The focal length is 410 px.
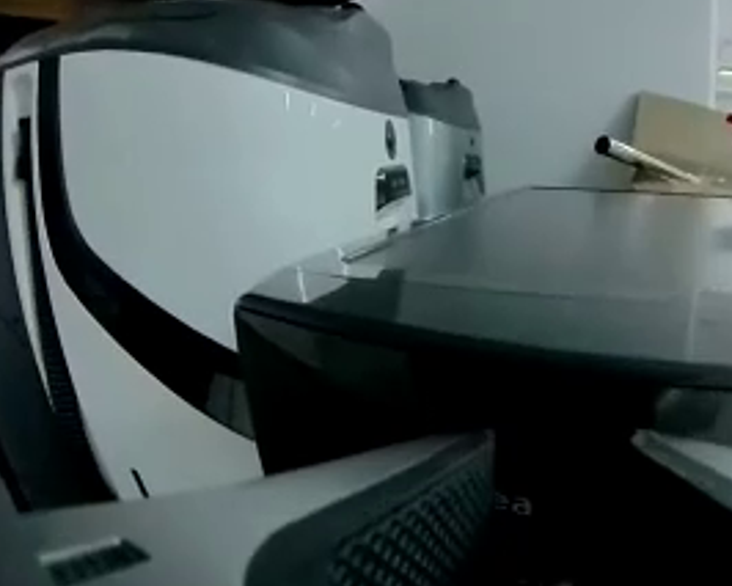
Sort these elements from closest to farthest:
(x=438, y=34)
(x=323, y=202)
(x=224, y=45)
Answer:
(x=224, y=45), (x=323, y=202), (x=438, y=34)

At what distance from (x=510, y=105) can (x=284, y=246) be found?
4.074ft

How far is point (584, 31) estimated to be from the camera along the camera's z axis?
3.674 ft

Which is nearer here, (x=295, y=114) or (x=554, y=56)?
(x=295, y=114)

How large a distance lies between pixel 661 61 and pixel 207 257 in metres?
1.478

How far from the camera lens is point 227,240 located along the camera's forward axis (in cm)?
40.0

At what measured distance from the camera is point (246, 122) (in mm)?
374

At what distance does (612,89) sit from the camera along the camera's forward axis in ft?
3.753

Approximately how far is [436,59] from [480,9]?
244 mm

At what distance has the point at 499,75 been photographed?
131.4 centimetres

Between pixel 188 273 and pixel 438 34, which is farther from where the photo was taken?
pixel 438 34

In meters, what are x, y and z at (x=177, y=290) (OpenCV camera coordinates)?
(-0.173, 0.000, 0.409)

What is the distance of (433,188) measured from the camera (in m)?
1.023

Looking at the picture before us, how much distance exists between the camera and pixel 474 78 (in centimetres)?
135.8

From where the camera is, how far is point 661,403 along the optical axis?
0.083 meters

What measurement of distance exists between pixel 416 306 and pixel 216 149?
1.023ft

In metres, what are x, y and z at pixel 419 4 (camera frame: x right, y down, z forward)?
(0.115, -1.050, 1.348)

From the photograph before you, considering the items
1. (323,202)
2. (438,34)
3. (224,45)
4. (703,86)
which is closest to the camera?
(224,45)

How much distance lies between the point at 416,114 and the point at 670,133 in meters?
0.843

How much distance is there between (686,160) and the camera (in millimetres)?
980

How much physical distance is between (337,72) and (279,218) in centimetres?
16.4

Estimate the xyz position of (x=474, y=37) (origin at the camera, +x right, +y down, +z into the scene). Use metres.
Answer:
(0.322, -0.916, 1.305)

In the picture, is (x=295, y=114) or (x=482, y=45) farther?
(x=482, y=45)
